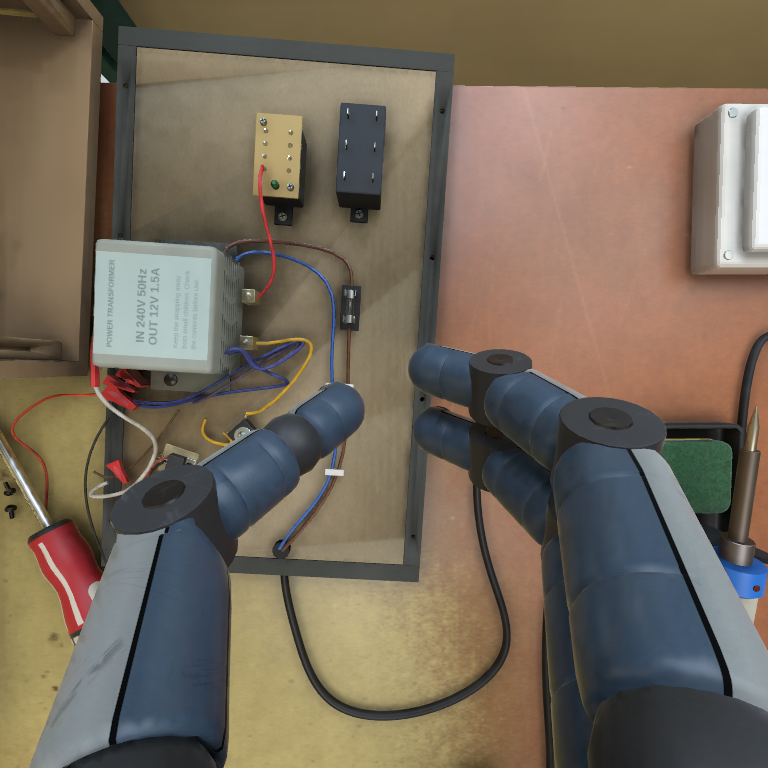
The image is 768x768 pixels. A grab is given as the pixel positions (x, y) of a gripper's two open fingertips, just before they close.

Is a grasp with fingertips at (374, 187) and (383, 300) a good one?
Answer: No

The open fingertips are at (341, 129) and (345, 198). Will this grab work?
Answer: No

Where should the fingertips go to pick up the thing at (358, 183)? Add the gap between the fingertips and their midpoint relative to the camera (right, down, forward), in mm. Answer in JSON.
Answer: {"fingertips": [[320, 168], [400, 171]], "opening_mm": 49, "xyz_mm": [-14, -130, 232]}

